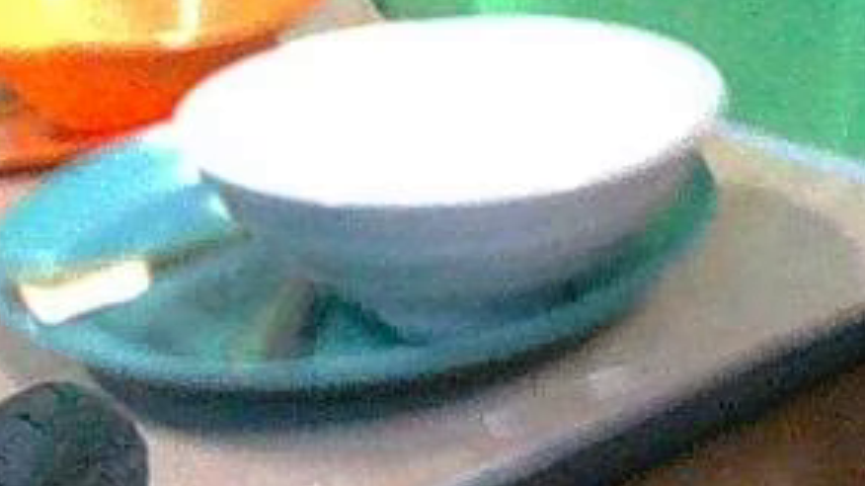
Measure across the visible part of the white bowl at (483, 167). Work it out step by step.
Real size ~ 11.9 cm
Edge pixels: (233, 209), (700, 131)
Apparent size = sqrt((700 - 233)**2 + (209 - 131)**2) = 473 px
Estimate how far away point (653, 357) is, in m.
0.339
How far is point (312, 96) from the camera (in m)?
0.390
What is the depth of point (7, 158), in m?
0.493
